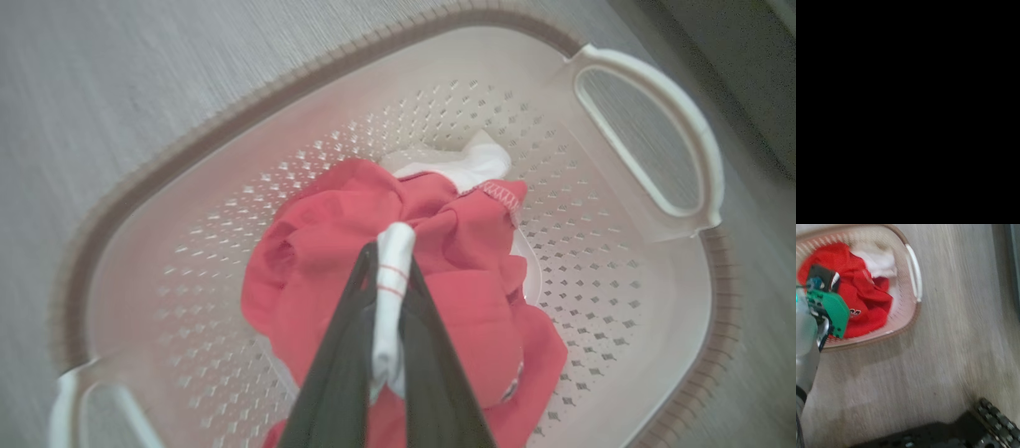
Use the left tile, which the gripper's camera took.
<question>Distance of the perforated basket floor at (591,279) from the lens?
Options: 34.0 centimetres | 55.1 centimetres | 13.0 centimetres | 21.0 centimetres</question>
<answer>21.0 centimetres</answer>
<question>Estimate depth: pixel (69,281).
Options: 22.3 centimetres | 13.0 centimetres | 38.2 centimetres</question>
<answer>13.0 centimetres</answer>
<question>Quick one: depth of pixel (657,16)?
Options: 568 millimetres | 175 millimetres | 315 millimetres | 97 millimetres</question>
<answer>315 millimetres</answer>
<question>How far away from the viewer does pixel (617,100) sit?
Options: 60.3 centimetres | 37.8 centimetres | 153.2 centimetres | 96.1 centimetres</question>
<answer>37.8 centimetres</answer>
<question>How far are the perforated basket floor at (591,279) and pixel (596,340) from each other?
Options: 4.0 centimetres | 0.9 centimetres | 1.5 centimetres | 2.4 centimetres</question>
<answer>4.0 centimetres</answer>
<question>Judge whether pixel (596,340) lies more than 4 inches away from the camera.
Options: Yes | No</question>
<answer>Yes</answer>
